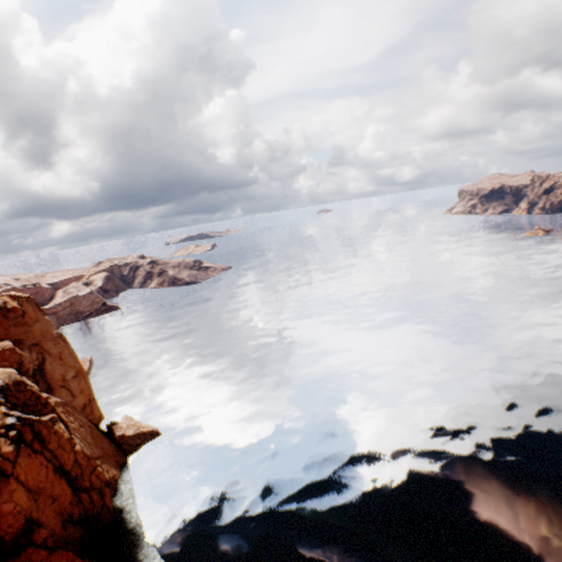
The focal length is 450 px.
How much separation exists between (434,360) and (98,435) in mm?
43861

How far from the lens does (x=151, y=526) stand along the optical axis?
38102 mm

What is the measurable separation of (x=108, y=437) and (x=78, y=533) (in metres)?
18.2

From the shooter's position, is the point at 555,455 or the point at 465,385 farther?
the point at 465,385

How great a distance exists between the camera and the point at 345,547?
32548 mm

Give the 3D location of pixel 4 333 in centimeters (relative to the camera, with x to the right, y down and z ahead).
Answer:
(-3069, 607, 4938)

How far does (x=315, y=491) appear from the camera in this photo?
128 feet

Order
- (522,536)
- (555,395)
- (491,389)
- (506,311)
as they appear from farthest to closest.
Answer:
(506,311)
(491,389)
(555,395)
(522,536)

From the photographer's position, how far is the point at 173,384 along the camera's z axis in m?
68.4

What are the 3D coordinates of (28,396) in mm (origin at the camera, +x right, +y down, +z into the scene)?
(-20682, 9611, 36256)

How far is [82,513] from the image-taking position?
35.9 m

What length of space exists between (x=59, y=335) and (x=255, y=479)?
33667 mm

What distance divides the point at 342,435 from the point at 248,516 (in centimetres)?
1388

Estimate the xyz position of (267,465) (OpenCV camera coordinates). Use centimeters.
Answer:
(-140, 1859, 4414)

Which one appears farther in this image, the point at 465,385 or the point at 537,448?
the point at 465,385

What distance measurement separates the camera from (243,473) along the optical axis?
142 feet

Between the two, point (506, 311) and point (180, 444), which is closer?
point (180, 444)

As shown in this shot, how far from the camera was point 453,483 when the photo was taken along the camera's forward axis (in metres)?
37.4

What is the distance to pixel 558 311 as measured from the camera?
236ft

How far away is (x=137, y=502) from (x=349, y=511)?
2012cm

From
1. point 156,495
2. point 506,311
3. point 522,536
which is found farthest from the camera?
point 506,311

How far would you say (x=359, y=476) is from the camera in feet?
132

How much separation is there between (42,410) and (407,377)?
42185 millimetres
